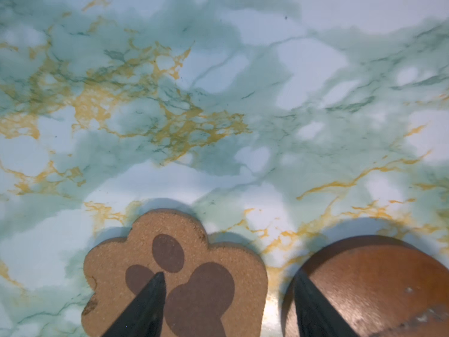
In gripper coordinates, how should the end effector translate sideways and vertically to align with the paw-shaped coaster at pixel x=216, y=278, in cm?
0.6 centimetres to the left, 2.9 centimetres down.
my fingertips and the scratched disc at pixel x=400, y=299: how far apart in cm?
~10.6 centimetres.
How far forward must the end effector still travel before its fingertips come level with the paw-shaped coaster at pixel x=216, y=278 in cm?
~2.4 centimetres.
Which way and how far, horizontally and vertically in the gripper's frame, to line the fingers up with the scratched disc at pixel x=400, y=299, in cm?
10.1 centimetres to the right, 3.0 centimetres down.
